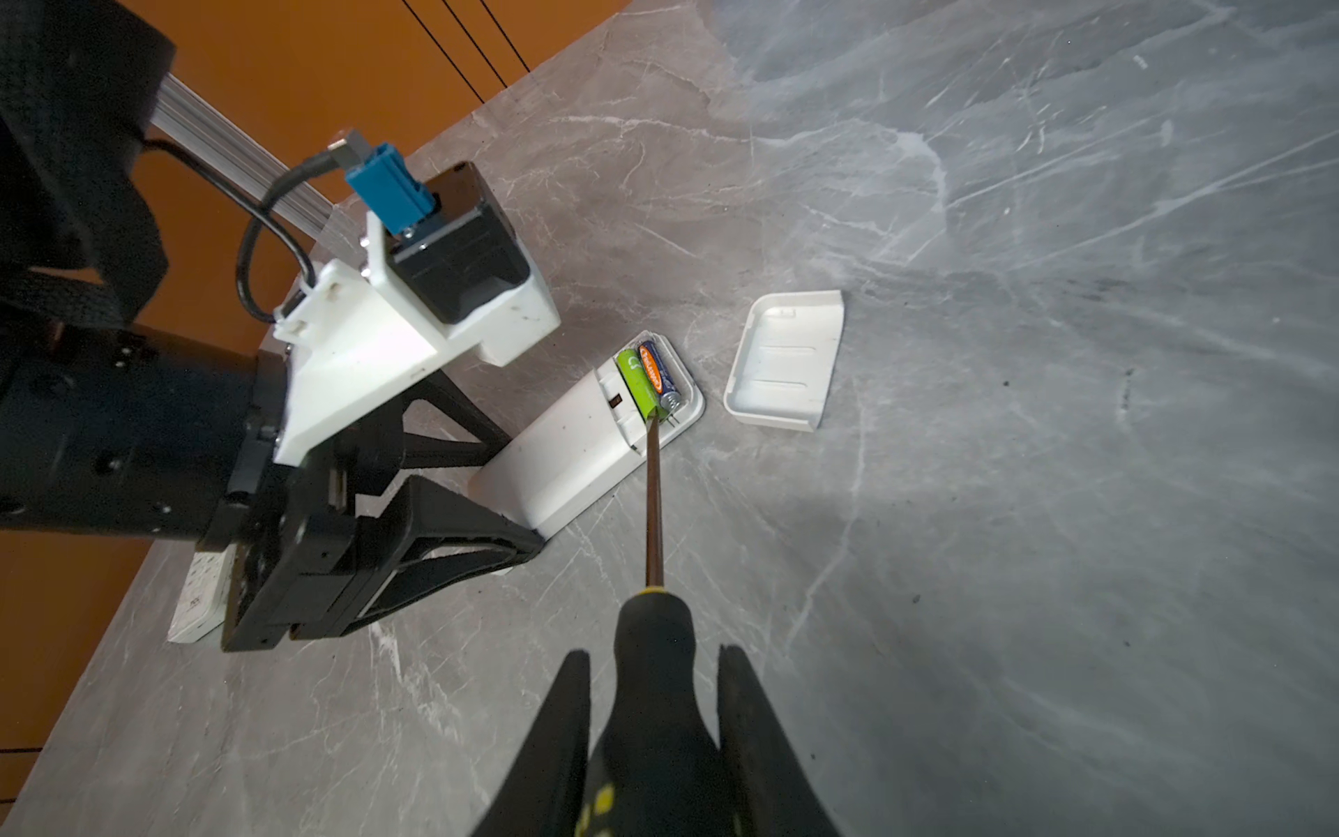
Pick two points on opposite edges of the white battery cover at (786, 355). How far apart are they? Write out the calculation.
Real span ≈ 4.0 cm
Edges: (738, 344), (834, 366)
Apparent span = √((834 - 738)² + (366 - 344)²) = 98 px
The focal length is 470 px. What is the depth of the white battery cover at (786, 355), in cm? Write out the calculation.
Distance from the camera = focal length · real span / apparent span = 470 · 4.0 / 98 = 19.2 cm
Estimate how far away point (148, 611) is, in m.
0.42
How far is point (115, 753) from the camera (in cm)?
34.5
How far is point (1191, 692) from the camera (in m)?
0.11
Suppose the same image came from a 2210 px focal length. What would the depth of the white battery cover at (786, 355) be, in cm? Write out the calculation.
Distance from the camera = focal length · real span / apparent span = 2210 · 4.0 / 98 = 90.2 cm
